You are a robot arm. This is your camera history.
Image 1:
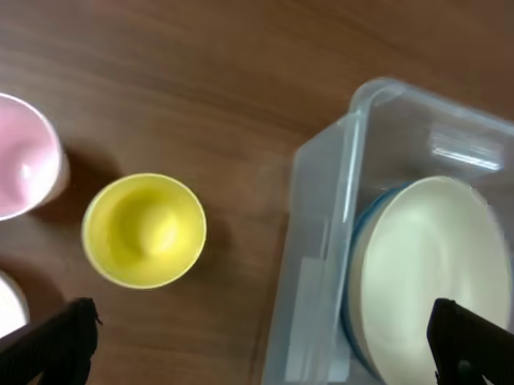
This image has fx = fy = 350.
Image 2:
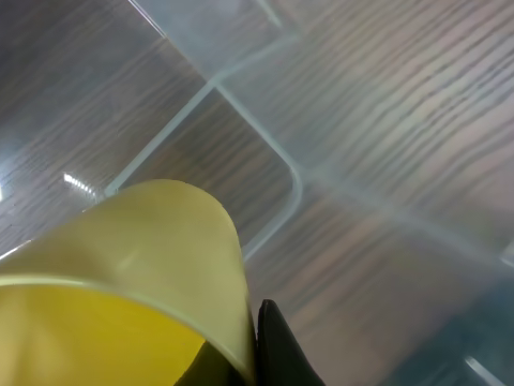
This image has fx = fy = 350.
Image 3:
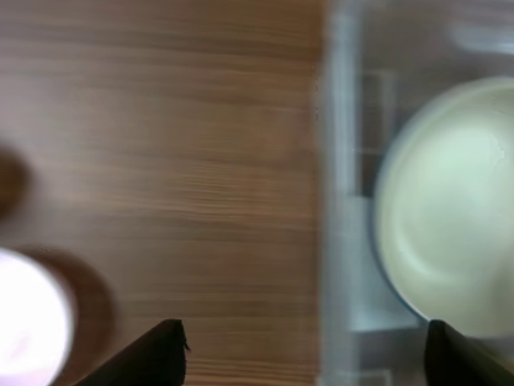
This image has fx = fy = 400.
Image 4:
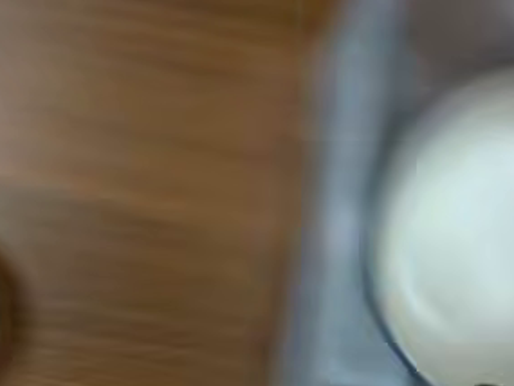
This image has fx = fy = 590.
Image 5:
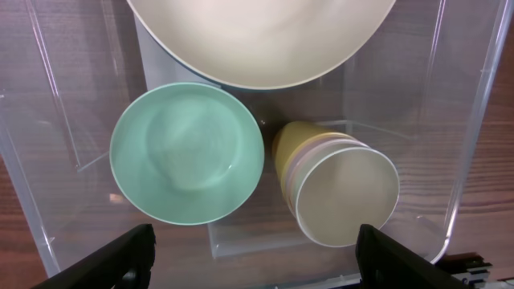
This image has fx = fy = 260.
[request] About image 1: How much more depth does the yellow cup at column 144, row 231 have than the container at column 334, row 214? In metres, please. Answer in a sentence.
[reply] The distance from the camera to the yellow cup at column 144, row 231 exceeds that to the container at column 334, row 214 by 0.084 m.
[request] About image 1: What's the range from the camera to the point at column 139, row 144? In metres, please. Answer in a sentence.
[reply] The camera sees the point at column 139, row 144 at a depth of 0.314 m.
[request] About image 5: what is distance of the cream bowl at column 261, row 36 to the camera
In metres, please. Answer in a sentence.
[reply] The depth of the cream bowl at column 261, row 36 is 0.246 m.
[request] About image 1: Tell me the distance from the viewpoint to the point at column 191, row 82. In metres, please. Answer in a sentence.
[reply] The camera is separated from the point at column 191, row 82 by 0.331 m.
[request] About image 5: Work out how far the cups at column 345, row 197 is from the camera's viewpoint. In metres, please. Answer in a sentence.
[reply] The depth of the cups at column 345, row 197 is 0.190 m.
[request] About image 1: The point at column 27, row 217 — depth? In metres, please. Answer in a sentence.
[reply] In camera coordinates, the point at column 27, row 217 has a depth of 0.285 m.
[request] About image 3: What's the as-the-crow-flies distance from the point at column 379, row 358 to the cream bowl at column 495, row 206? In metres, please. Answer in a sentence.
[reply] The segment joining the point at column 379, row 358 and the cream bowl at column 495, row 206 has a length of 0.175 m.
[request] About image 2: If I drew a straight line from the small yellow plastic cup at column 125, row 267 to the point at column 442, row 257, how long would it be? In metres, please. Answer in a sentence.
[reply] As the crow flies, the small yellow plastic cup at column 125, row 267 to the point at column 442, row 257 is 0.224 m.
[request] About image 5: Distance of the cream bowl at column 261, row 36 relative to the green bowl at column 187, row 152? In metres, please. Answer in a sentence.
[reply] The Euclidean distance from the green bowl at column 187, row 152 to the cream bowl at column 261, row 36 measures 0.139 m.
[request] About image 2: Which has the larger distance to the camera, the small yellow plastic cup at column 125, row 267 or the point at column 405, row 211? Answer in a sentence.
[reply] Of the two, the small yellow plastic cup at column 125, row 267 and the point at column 405, row 211, the farther is the point at column 405, row 211.
